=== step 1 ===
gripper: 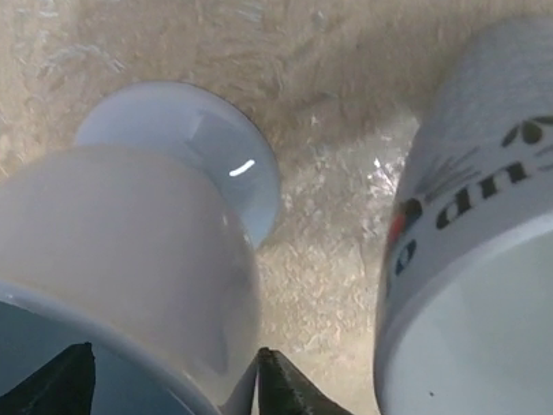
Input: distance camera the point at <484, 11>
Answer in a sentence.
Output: The distance from the camera to the point at <484, 11> is 141 mm.
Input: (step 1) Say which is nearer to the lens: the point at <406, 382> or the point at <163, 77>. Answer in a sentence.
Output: In the depth comparison of the point at <406, 382> and the point at <163, 77>, the closer one is the point at <406, 382>.
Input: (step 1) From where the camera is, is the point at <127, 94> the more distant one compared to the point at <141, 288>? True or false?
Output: True.
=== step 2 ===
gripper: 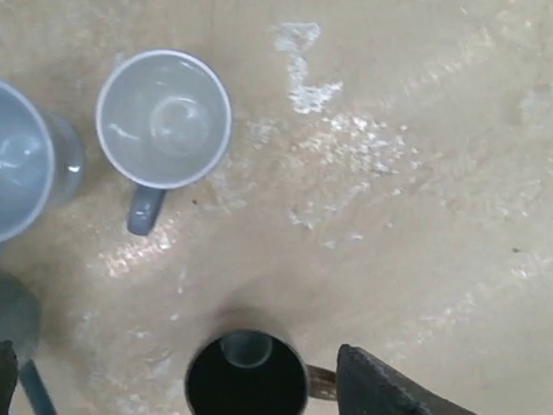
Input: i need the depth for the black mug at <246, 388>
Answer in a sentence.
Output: Looking through the camera, the black mug at <246, 388> is about 357 mm away.
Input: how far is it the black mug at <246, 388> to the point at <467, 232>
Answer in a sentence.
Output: The segment joining the black mug at <246, 388> and the point at <467, 232> has a length of 176 mm.
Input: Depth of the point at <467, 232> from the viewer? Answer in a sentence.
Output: Seen from the camera, the point at <467, 232> lies at a depth of 398 mm.
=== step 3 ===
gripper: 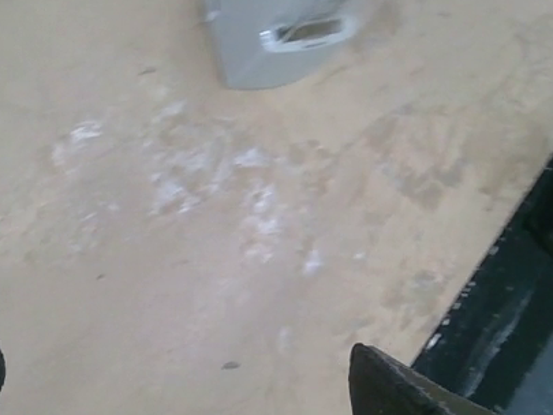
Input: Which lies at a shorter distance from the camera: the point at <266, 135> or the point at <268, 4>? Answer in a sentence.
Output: Comparing how far the point at <266, 135> and the point at <268, 4> are from the camera, the nearer is the point at <268, 4>.
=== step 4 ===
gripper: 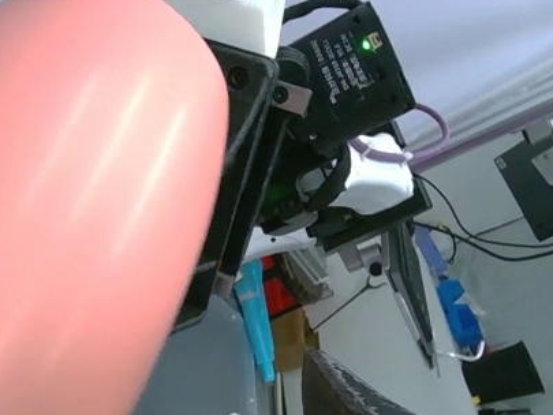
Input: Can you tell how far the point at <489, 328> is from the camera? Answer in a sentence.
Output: In camera coordinates, the point at <489, 328> has a depth of 2861 mm.
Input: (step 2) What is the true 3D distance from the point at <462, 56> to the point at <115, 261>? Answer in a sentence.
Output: The vector from the point at <462, 56> to the point at <115, 261> has a length of 258 mm.
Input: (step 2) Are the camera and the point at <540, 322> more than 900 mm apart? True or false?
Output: False.
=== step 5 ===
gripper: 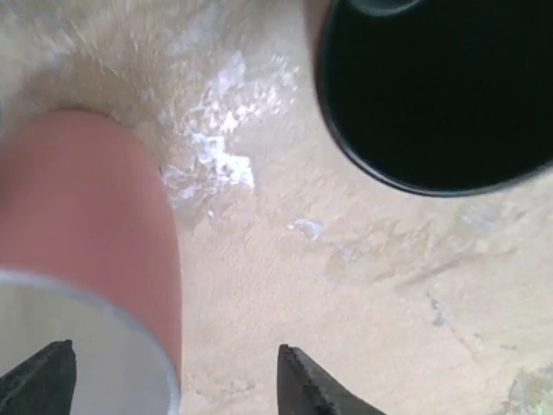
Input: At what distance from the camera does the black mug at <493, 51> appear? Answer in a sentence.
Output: Looking through the camera, the black mug at <493, 51> is about 162 mm away.
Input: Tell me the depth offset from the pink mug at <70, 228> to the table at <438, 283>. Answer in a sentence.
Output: Compared with the pink mug at <70, 228>, the table at <438, 283> is farther from the lens by 135 mm.
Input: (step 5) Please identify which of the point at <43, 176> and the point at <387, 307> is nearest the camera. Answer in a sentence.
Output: Looking at the point at <43, 176> and the point at <387, 307>, the camera sits closer to the point at <43, 176>.
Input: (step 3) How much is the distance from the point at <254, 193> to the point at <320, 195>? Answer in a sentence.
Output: The direct distance between the point at <254, 193> and the point at <320, 195> works out to 62 mm.
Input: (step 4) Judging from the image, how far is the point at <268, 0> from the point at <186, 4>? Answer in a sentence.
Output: distance from the point at <268, 0> to the point at <186, 4> is roughly 30 mm
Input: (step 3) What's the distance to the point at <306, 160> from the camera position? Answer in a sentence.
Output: The depth at the point at <306, 160> is 505 mm.
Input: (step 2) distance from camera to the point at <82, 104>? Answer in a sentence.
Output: The camera is separated from the point at <82, 104> by 378 mm.
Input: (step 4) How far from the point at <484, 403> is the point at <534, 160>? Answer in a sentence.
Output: The Euclidean distance from the point at <534, 160> to the point at <484, 403> measures 2075 mm.
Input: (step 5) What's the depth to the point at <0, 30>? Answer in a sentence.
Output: The estimated depth of the point at <0, 30> from the camera is 189 mm.
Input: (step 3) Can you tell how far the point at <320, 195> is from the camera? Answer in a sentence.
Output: The point at <320, 195> appears at a camera distance of 509 mm.
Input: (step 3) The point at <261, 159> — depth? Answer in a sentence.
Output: The point at <261, 159> sits 485 mm from the camera.
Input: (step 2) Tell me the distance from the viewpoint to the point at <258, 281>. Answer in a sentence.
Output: The distance between the lens and the point at <258, 281> is 393 mm.
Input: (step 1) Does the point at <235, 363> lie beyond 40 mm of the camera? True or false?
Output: True.
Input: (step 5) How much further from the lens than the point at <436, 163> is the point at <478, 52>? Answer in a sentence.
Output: The additional distance from the camera to the point at <478, 52>, beyond the point at <436, 163>, is 26 mm.
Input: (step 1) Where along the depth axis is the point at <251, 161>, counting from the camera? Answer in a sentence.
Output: The camera is separated from the point at <251, 161> by 167 mm.
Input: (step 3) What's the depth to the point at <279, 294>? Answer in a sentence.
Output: Seen from the camera, the point at <279, 294> lies at a depth of 481 mm.
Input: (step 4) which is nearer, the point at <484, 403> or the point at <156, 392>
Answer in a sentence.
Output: For the point at <484, 403> versus the point at <156, 392>, closer to the camera is the point at <156, 392>.
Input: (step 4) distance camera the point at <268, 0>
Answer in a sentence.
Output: Seen from the camera, the point at <268, 0> lies at a depth of 220 mm.
